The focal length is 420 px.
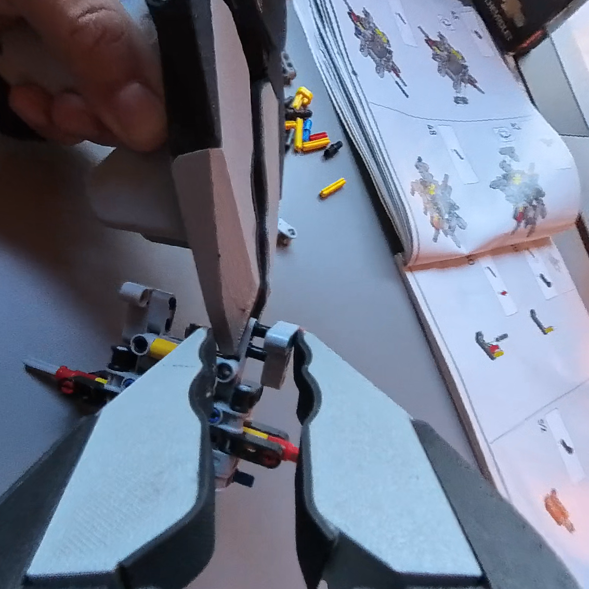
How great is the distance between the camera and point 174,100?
12.3 centimetres

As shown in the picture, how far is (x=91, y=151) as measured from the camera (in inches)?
8.51

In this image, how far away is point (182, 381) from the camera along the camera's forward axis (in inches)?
4.01

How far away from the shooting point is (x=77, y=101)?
0.519 ft

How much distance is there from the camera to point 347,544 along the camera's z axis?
62 mm

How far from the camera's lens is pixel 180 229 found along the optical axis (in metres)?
0.140

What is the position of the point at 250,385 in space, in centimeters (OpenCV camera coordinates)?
(-1.6, 3.3, 14.4)

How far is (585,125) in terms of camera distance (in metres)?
0.543

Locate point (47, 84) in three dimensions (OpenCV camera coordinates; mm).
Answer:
(-90, -73, 160)

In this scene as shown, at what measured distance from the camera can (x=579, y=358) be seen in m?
0.362

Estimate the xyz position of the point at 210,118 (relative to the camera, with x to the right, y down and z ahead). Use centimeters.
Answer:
(-2.3, -4.5, 12.1)

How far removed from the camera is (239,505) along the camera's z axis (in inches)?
7.11

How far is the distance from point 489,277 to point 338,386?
27.2cm
